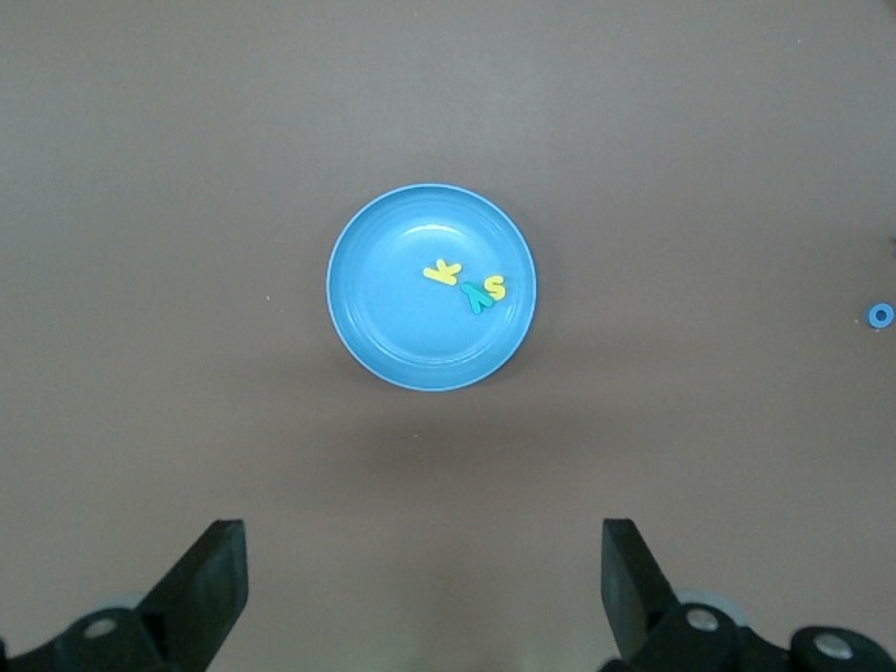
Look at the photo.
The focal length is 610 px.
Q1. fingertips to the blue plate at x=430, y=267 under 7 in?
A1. No

